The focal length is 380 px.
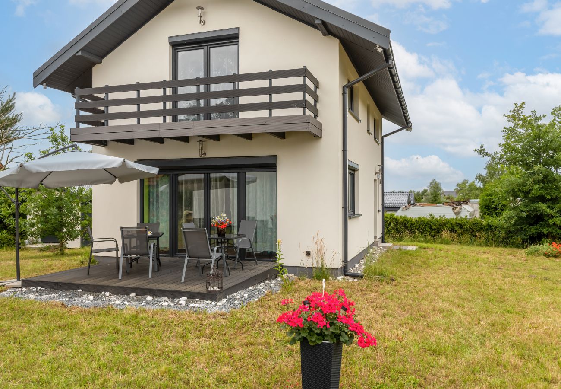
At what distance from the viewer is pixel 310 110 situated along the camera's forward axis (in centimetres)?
756

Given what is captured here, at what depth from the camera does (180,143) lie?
29.7 feet

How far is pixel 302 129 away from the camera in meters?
7.19

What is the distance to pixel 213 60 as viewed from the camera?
9.09 meters

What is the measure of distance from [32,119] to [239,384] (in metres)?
25.1

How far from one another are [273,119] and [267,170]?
60.1 inches

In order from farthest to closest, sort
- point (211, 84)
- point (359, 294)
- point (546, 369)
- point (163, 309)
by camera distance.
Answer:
point (211, 84)
point (359, 294)
point (163, 309)
point (546, 369)

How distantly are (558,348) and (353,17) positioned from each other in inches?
241

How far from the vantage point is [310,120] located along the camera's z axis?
24.0 ft

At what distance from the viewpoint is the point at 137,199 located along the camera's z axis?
9.38 meters

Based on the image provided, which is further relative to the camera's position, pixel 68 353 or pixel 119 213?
pixel 119 213

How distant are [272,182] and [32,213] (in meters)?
8.83

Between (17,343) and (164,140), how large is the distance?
18.4 ft

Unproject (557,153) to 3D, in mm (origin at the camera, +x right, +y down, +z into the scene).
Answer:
(9744, -1435, 13469)

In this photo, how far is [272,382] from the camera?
3.45 meters

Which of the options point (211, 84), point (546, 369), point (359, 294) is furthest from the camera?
point (211, 84)

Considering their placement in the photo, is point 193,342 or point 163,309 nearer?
point 193,342

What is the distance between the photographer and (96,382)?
3438 mm

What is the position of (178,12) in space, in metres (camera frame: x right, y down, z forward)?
(-2.45, -4.33, 9.13)

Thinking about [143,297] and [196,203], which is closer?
[143,297]

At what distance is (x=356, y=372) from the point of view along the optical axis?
3617 millimetres

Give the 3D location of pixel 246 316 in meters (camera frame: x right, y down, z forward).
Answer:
(-0.47, 1.65, 5.21)

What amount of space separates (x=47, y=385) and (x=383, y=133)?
14407 mm
